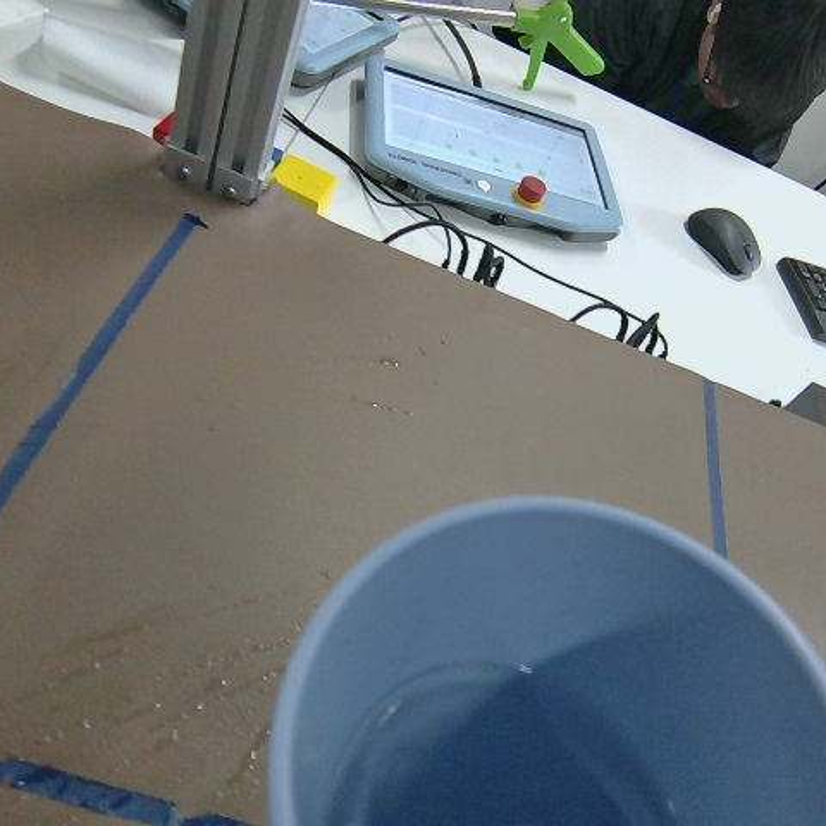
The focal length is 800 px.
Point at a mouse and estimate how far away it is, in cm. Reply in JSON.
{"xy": [720, 231], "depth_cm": 96.1}
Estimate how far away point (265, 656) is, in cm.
36.5
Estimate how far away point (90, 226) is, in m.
0.488
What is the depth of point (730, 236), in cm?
96.0
